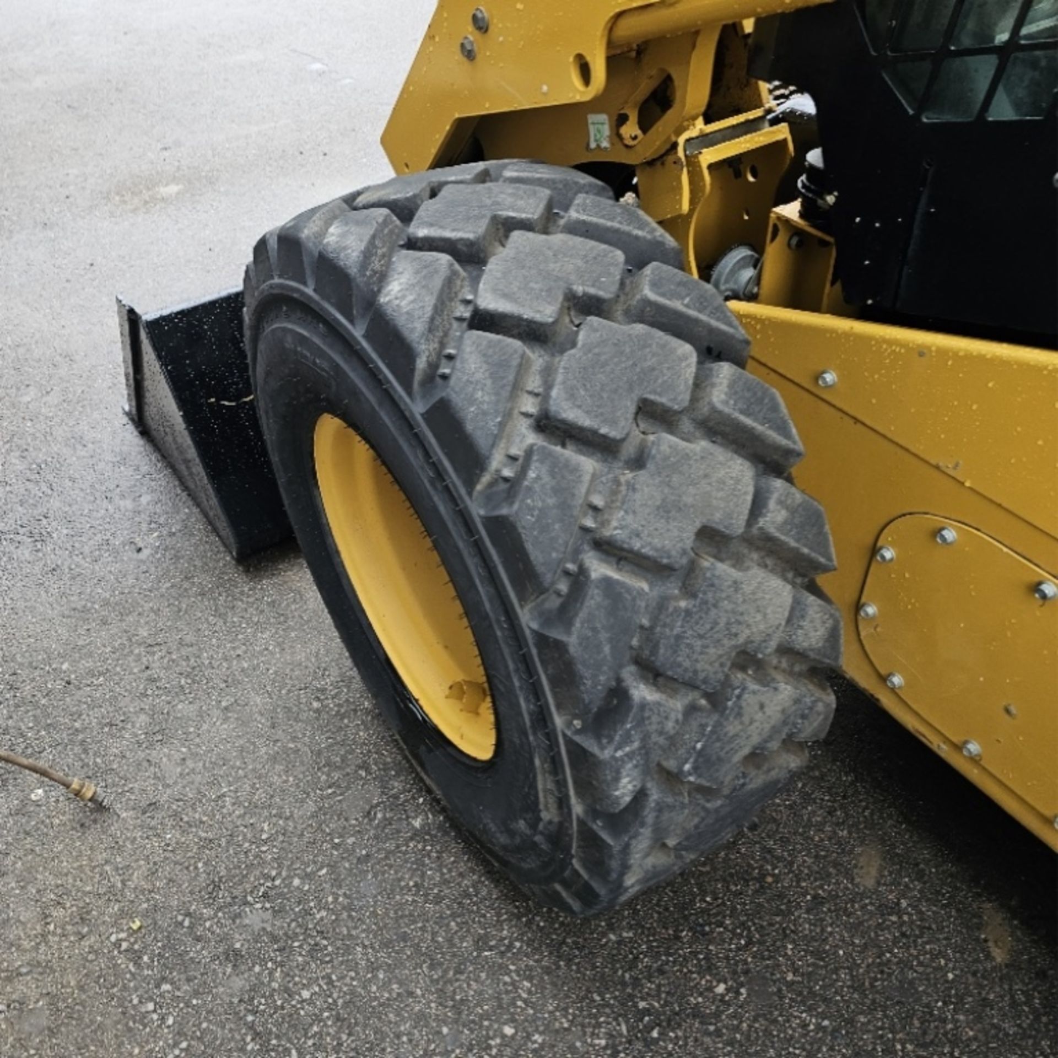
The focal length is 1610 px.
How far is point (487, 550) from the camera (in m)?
1.496
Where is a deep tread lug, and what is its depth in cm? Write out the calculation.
Pixel: (539, 514)
Edge pixels: (519, 597), (557, 449)
Apparent size = √((557 - 519)² + (597 - 449)²) = 153 px
Actual size ≈ 13.8 cm
Depth = focal length · actual size / apparent size = 1610 · 13.8 / 153 = 145.2 cm
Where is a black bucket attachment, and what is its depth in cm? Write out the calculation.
Pixel: (204, 415)
Edge pixels: (164, 313), (259, 550)
Apparent size = √((259 - 164)² + (550 - 313)²) = 255 px
Actual size ≈ 37.7 cm
Depth = focal length · actual size / apparent size = 1610 · 37.7 / 255 = 238.0 cm
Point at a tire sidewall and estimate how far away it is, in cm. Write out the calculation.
Pixel: (395, 433)
Edge pixels: (264, 297), (551, 877)
Apparent size = √((551 - 264)² + (877 - 297)²) = 647 px
Actual size ≈ 67.0 cm
Depth = focal length · actual size / apparent size = 1610 · 67.0 / 647 = 166.7 cm
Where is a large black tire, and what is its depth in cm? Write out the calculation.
Pixel: (559, 506)
Edge pixels: (405, 178), (717, 839)
Apparent size = √((717 - 405)² + (839 - 178)²) = 731 px
Actual size ≈ 69.3 cm
Depth = focal length · actual size / apparent size = 1610 · 69.3 / 731 = 152.6 cm
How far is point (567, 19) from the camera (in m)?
1.575
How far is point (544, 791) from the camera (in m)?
1.607
